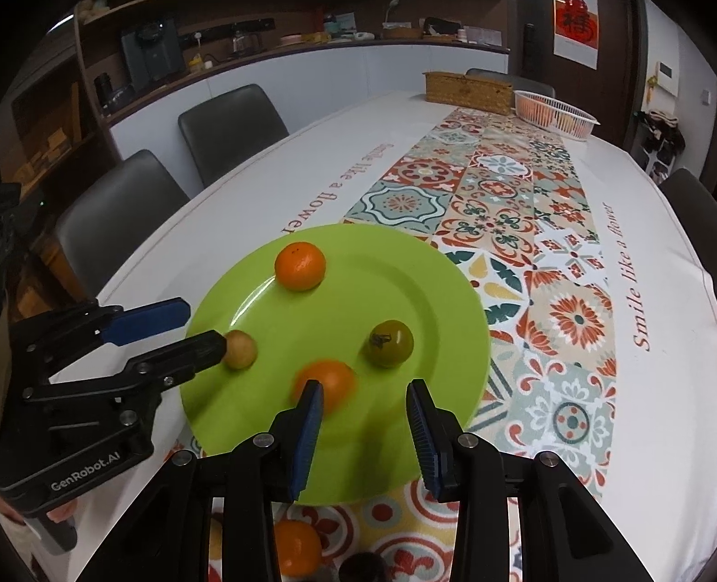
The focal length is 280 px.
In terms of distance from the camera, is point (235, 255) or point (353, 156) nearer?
point (235, 255)

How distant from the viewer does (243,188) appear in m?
0.40

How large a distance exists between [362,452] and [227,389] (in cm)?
10.2

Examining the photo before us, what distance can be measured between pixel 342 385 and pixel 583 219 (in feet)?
1.17

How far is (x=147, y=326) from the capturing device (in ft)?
0.42

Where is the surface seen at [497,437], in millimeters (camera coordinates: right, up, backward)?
(86, -88, -141)

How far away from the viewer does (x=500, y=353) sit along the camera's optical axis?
178 millimetres

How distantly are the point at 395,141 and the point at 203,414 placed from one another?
1.605ft

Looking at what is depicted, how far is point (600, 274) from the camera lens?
0.700ft

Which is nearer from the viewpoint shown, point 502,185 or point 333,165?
point 502,185

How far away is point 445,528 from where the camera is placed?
0.359 feet

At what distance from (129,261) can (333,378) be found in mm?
384

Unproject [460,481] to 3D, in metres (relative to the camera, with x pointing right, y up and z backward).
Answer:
(0.027, -0.050, -0.059)

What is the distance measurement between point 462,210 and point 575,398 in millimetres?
224

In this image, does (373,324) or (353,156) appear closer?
(373,324)

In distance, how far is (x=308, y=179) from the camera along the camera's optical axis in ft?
1.25

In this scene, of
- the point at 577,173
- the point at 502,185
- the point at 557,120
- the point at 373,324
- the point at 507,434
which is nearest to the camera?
the point at 507,434

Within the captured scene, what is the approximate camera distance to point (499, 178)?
341 mm

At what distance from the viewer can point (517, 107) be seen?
23.27 inches

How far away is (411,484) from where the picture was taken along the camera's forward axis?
13.0 centimetres

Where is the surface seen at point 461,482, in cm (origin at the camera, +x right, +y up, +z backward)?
(2.7, -5.0, -5.8)

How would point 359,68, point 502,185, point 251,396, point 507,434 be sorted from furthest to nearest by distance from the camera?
point 359,68 → point 502,185 → point 251,396 → point 507,434

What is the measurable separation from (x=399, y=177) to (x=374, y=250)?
0.564 feet
